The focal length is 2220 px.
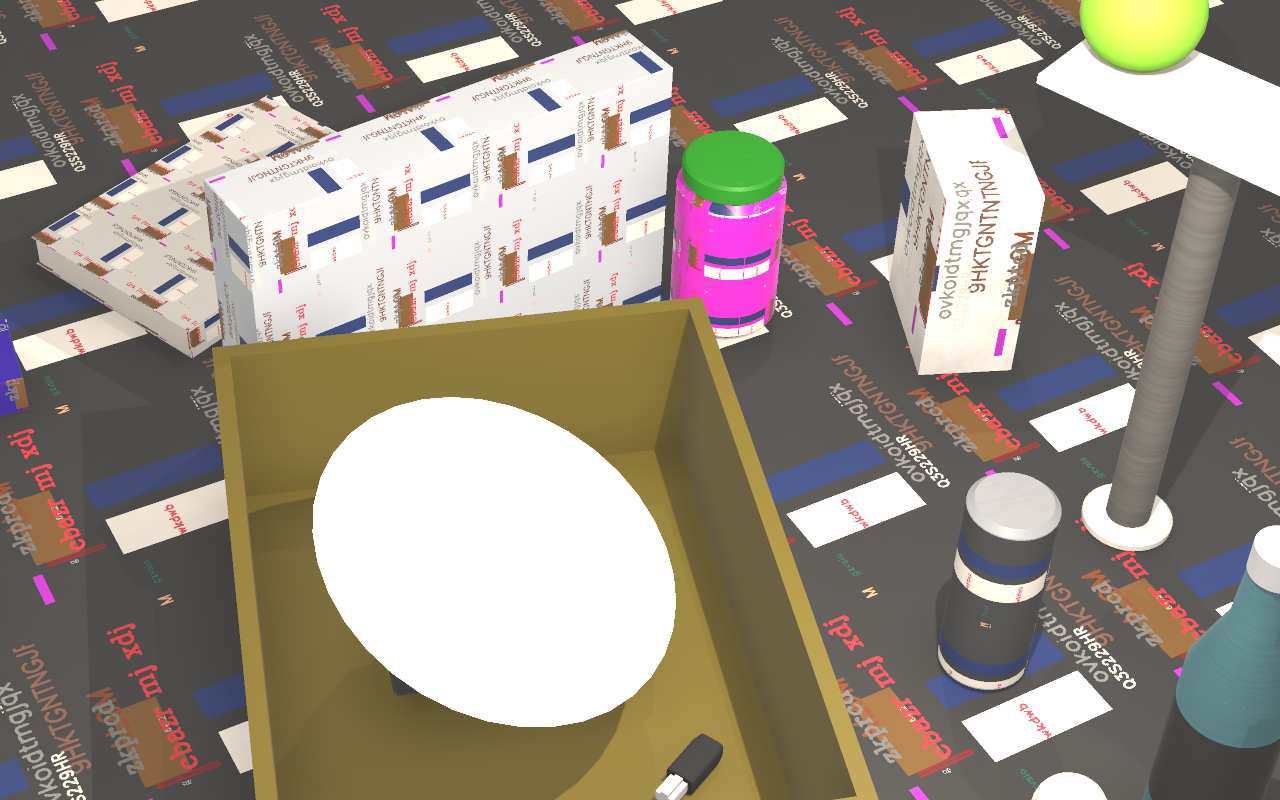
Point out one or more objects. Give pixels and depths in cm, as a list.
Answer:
- jar [729, 229]: 146.4 cm

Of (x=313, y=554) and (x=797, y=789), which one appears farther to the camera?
(x=313, y=554)

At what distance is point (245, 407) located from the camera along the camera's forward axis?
134.9 centimetres

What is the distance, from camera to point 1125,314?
1.569 m

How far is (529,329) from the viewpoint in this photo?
1353mm

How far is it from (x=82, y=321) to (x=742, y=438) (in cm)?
50.8

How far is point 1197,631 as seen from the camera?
53.02 inches

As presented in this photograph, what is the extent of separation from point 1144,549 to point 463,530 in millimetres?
449

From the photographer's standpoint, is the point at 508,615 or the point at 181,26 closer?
the point at 508,615

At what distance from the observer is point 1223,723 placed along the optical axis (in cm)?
112.5

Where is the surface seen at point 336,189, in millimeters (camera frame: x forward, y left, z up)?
(1313, 180, 125)

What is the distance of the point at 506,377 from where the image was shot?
137.6 cm

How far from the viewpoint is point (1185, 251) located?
1.256 meters

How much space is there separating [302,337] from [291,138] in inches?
12.91

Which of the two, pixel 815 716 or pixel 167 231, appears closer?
pixel 815 716

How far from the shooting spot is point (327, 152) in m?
1.340

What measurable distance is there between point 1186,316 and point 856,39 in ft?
1.993

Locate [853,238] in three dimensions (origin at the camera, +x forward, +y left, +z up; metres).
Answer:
(1.623, -0.156, 0.118)
